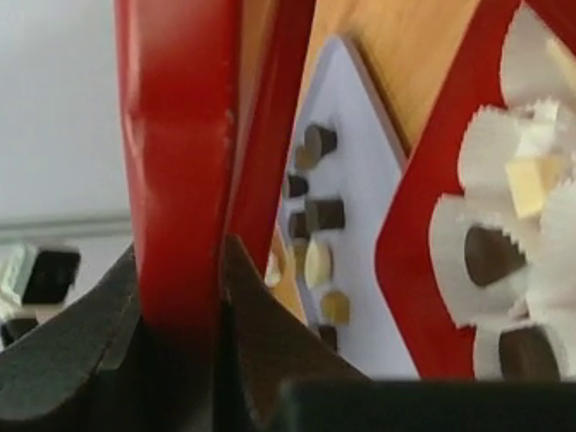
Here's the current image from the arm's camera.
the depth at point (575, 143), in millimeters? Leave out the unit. 305
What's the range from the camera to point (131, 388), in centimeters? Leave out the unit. 7.4
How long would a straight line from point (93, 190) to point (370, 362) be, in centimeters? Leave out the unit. 57.6
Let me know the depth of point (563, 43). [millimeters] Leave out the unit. 251
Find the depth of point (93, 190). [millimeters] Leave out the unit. 1010
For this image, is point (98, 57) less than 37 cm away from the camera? No.
